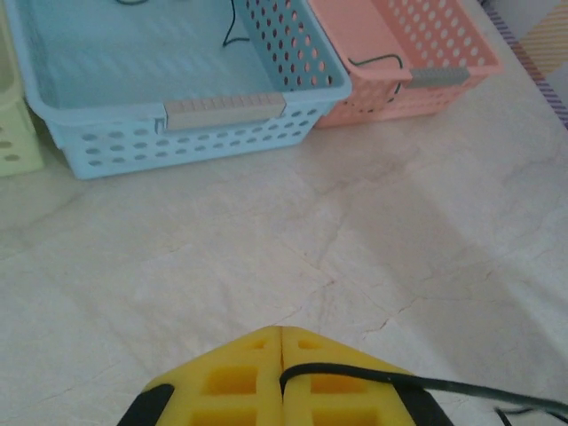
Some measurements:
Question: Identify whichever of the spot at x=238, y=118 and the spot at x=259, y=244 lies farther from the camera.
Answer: the spot at x=259, y=244

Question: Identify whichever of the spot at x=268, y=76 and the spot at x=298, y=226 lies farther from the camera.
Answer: the spot at x=268, y=76

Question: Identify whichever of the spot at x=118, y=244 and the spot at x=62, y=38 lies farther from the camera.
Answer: the spot at x=62, y=38

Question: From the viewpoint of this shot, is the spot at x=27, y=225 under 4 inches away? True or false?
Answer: false

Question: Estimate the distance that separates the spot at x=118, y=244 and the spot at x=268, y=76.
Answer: 8.6 inches

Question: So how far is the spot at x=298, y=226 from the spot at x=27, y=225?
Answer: 7.6 inches

